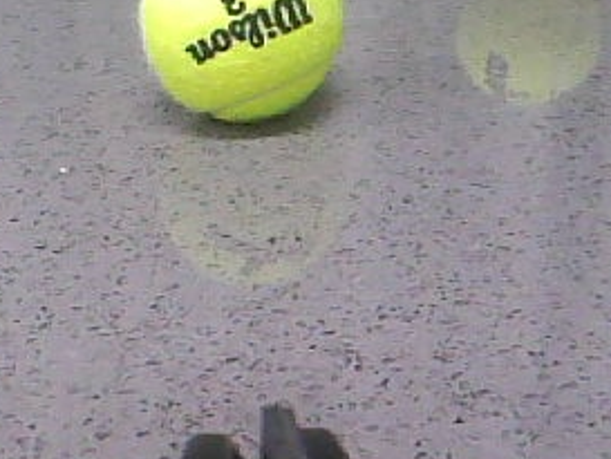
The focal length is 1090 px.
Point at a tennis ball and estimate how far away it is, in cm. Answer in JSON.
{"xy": [240, 7], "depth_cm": 34.2}
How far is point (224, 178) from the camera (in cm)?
34.0
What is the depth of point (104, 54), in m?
0.454
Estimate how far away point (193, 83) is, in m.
0.356
